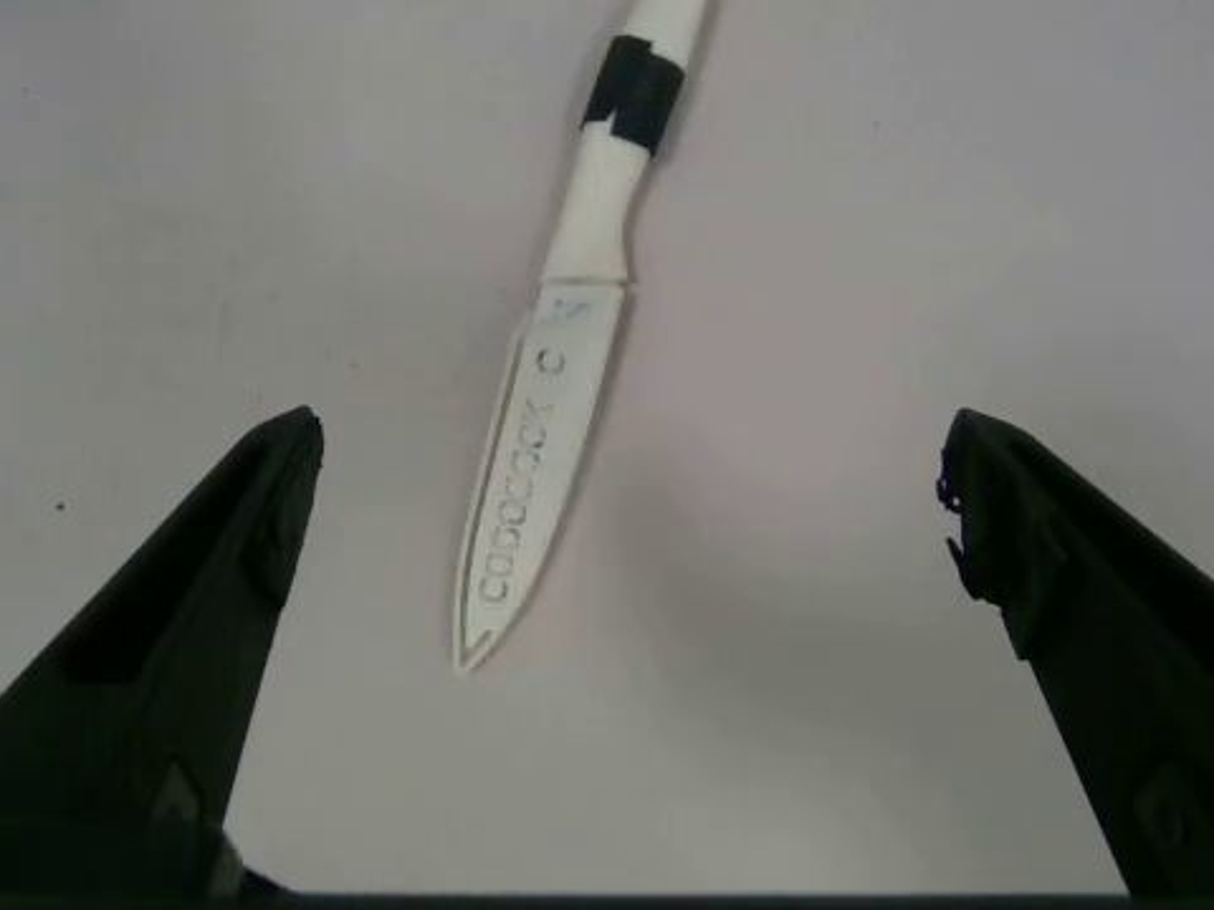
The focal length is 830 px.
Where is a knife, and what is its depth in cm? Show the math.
Position in the image: (562, 350)
Edge pixels: (524, 319), (611, 344)
Size in pixels = sqrt((611 - 524)**2 + (344 - 319)**2) = 91 px
Physical size ~ 2.6 cm
Distance from the camera = focal length * physical size / size in pixels = 830 * 2.6 / 91 = 23.7 cm
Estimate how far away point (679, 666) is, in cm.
23.4
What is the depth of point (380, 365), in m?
0.239
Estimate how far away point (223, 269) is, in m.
0.241
